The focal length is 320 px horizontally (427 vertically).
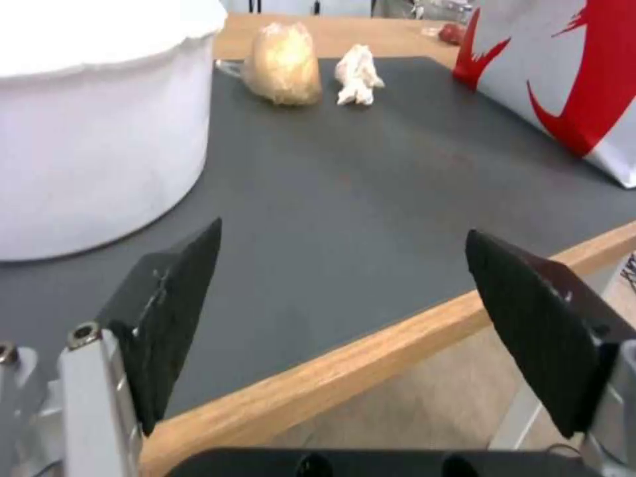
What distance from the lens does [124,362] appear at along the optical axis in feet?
0.247

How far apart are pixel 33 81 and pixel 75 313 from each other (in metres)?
0.088

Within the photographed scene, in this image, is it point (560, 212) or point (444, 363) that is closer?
point (560, 212)

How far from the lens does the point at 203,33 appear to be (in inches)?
7.45

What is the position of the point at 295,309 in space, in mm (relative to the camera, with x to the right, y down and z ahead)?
(-13, 31, 191)

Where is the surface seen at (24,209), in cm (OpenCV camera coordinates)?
(-15.1, -1.2, 16.4)

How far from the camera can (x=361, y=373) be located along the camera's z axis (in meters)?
0.178

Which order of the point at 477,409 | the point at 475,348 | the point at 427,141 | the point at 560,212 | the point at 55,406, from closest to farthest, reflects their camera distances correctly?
the point at 55,406 → the point at 560,212 → the point at 427,141 → the point at 477,409 → the point at 475,348

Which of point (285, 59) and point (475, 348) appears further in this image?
point (475, 348)

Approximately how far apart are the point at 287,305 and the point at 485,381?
1108mm

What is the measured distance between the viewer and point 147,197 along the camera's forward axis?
0.670 feet

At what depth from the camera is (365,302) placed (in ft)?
0.661

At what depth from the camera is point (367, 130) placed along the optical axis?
0.360 metres

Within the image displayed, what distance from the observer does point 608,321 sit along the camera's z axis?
7.8 centimetres

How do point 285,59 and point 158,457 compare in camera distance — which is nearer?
point 158,457

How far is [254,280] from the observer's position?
0.660 ft

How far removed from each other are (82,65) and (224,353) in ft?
0.391

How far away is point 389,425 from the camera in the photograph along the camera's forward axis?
0.949 metres

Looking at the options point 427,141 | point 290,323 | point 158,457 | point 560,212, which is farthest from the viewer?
point 427,141

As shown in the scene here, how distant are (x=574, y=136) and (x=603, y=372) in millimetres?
385

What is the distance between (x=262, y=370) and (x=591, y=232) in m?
0.300

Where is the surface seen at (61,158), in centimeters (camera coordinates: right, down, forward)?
(-12.7, -3.1, 15.8)

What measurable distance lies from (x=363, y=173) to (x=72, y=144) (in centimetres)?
21.7
